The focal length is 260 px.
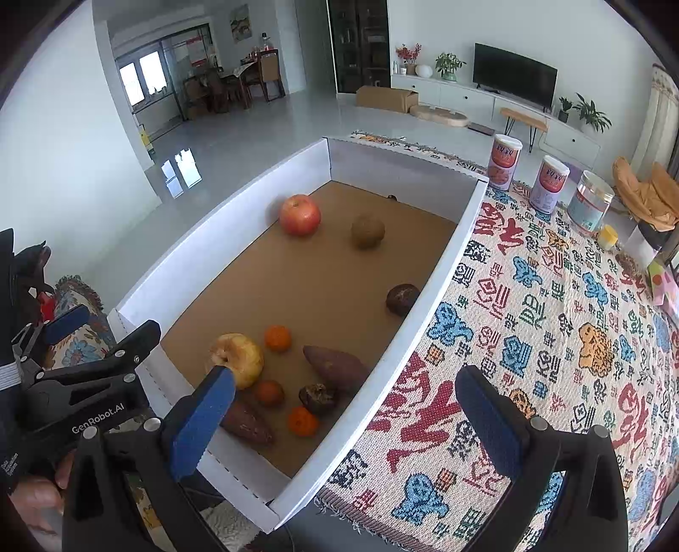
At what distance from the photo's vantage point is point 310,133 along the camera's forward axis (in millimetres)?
2072

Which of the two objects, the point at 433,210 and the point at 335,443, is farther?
the point at 433,210

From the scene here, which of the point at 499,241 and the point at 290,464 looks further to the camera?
the point at 499,241

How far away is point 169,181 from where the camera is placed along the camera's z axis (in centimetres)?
189.2

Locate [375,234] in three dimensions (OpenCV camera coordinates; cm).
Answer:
(4.5, -8.2, 36.2)

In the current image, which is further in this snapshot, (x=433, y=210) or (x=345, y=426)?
(x=433, y=210)

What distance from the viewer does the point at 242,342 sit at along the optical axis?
0.255 metres

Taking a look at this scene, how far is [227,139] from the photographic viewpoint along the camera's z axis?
2.316m

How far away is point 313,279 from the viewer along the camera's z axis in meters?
0.358

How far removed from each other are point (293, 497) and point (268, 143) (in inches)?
98.87

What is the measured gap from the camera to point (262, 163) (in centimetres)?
180.5

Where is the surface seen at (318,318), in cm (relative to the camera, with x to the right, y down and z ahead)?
(-3.0, 3.3, 32.3)

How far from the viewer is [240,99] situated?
3.049 meters

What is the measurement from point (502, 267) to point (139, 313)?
1.737 feet

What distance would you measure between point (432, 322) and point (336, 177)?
346 mm

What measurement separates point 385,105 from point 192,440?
3.074 m

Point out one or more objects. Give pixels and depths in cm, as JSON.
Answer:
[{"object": "patterned cloth", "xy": [551, 339], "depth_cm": 27.8}, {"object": "red apple", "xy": [299, 214], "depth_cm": 37.5}, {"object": "brown kiwi-like fruit", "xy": [368, 230], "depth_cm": 36.1}, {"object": "yellow apple", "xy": [236, 359], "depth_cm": 24.8}, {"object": "dark wrinkled fruit", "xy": [317, 398], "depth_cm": 23.8}]

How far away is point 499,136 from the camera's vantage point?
40.5 centimetres
